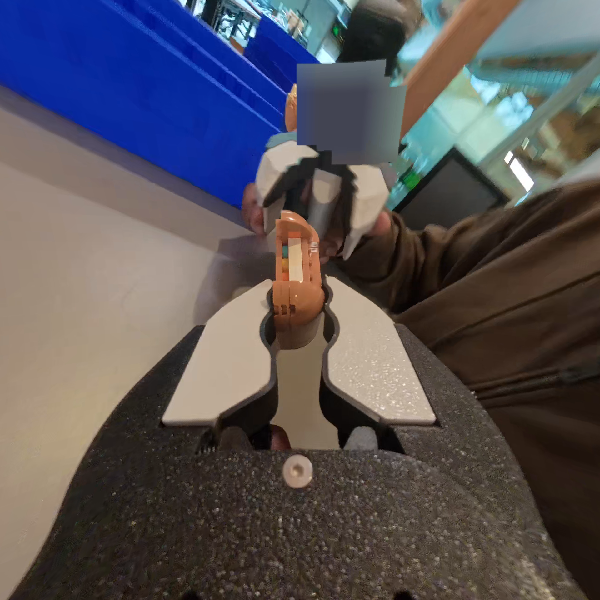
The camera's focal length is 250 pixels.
What distance is there between point (x=424, y=191) and point (x=498, y=122)?
a: 1875 millimetres
b: 3523 millimetres
Answer: b: 3523 millimetres
What distance is there between point (x=442, y=103) and point (x=465, y=34)?
a: 3339 millimetres
b: 1654 millimetres
Answer: a: 3339 millimetres
What distance is there between point (x=479, y=54) and point (x=107, y=275)?
a: 11609 millimetres
b: 5479 millimetres
Answer: b: 5479 millimetres
Between point (x=479, y=54) and point (x=107, y=275), what's closest to the camera?
a: point (x=479, y=54)
b: point (x=107, y=275)
Answer: b: point (x=107, y=275)
i need the depth for point (x=530, y=485)
a: 186 millimetres
b: 92 millimetres
Answer: a: 186 millimetres
Range to point (x=424, y=191)?
a: 463 millimetres
b: 250 millimetres
c: 135 millimetres
d: 860 millimetres
Answer: d: 860 millimetres
Can you tell me which is farther away, point (x=465, y=34) or point (x=498, y=122)?
a: point (x=465, y=34)
b: point (x=498, y=122)
Answer: b: point (x=498, y=122)
What depth would a depth sensor at the camera report for point (x=442, y=103)?
a: 6828 millimetres
b: 3757 millimetres
Answer: b: 3757 millimetres
